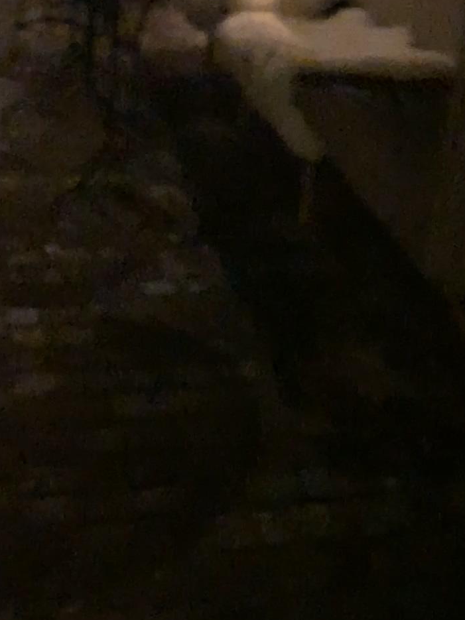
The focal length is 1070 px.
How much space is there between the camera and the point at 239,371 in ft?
7.84

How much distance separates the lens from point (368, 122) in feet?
10.5

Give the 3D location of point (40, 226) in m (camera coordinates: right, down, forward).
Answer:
(-0.55, -0.24, 3.06)

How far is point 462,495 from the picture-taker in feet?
6.60

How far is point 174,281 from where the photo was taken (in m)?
2.77

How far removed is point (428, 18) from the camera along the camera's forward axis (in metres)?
2.78

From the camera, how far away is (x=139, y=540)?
188 centimetres

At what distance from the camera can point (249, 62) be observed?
2902 mm

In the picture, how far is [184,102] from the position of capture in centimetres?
416

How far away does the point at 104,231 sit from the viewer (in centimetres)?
304

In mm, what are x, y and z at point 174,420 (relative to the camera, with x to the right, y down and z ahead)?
(-120, 229, 2212)
